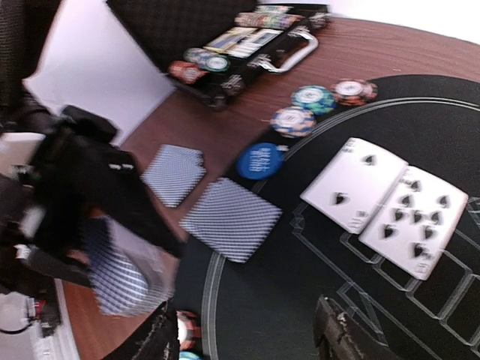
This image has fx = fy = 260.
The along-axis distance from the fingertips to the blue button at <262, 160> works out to 19.6 centimetres.
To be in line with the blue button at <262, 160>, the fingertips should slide 1.8 centimetres right.
